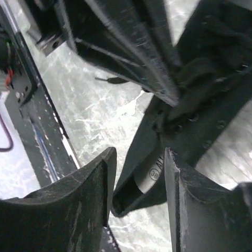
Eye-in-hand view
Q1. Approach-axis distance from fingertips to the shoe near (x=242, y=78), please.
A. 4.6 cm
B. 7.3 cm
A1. A

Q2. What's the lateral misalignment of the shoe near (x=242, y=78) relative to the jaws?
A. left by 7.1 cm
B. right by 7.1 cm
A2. B

